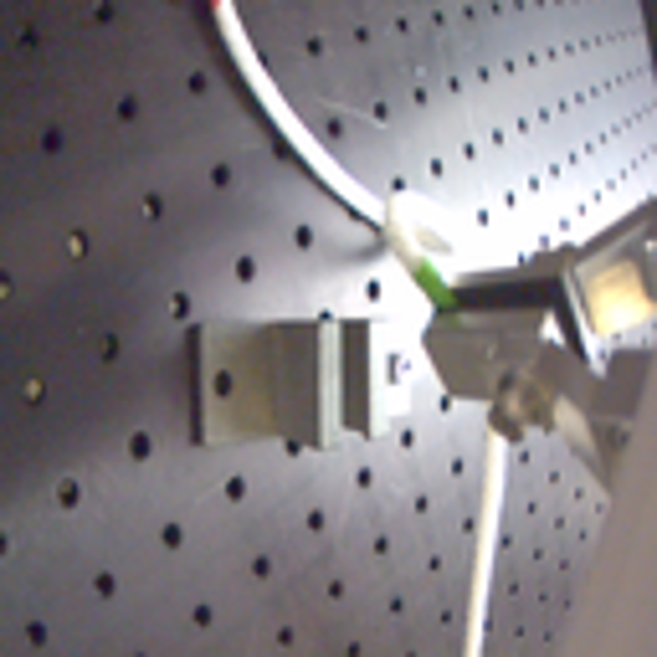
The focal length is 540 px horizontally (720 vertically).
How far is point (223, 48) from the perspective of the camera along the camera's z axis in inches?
6.51

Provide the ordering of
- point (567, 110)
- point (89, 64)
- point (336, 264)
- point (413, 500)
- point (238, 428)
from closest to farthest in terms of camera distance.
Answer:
point (89, 64) → point (238, 428) → point (336, 264) → point (413, 500) → point (567, 110)

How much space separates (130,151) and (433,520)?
0.540 feet

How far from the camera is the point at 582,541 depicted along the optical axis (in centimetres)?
31.1

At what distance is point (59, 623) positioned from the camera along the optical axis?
137mm

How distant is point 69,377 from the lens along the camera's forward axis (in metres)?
0.140

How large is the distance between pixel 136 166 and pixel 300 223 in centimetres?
5.9

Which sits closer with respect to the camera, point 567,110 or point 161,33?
point 161,33

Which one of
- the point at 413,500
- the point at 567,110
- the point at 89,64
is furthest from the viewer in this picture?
the point at 567,110

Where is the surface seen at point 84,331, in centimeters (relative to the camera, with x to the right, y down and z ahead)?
(-7.1, 0.0, 14.3)

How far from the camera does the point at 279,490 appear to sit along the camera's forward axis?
0.181 metres

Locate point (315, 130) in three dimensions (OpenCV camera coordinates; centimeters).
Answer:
(-0.6, -5.4, 18.7)

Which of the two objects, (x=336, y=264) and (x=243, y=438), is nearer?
(x=243, y=438)

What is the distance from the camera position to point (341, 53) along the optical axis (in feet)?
0.635

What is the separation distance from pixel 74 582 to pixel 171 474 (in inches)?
1.56

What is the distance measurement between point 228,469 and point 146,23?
0.110 meters

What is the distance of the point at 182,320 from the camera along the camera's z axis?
16.1cm

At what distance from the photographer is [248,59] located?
164mm

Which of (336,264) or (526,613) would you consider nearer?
(336,264)

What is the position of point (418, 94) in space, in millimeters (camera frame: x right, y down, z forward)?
(37, -77, 223)

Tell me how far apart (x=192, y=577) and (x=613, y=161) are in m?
0.325

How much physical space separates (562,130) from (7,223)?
281mm

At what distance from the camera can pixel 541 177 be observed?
27.3 cm
